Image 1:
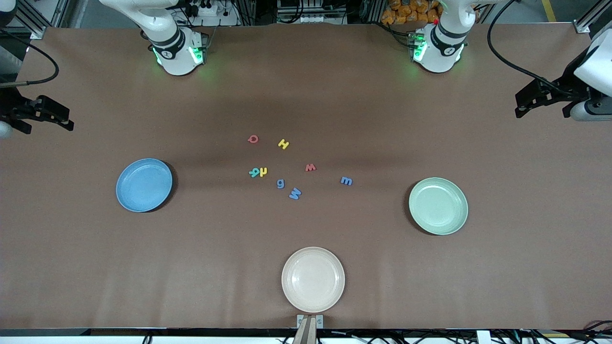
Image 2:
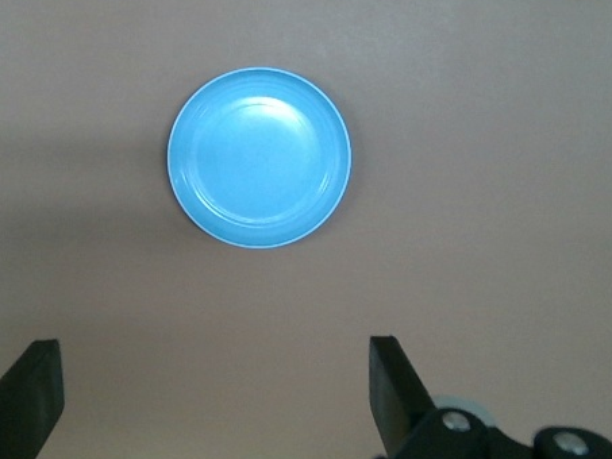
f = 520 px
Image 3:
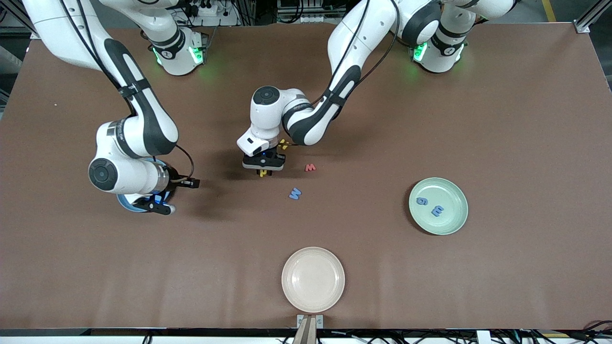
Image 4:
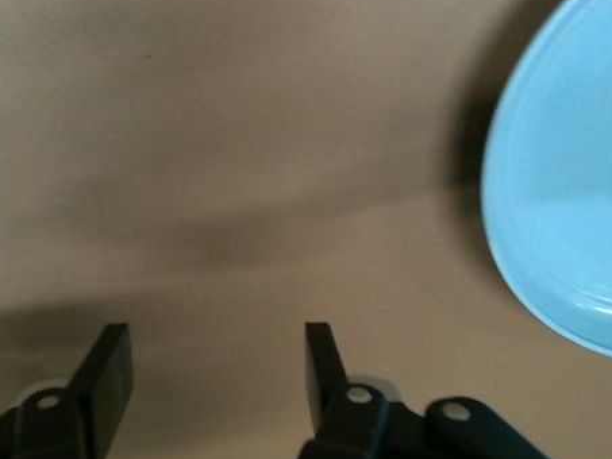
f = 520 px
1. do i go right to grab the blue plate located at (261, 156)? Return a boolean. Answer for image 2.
true
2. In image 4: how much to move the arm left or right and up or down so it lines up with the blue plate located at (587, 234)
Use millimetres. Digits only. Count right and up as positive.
157, 18
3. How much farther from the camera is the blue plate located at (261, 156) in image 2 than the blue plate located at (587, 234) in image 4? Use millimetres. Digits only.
356
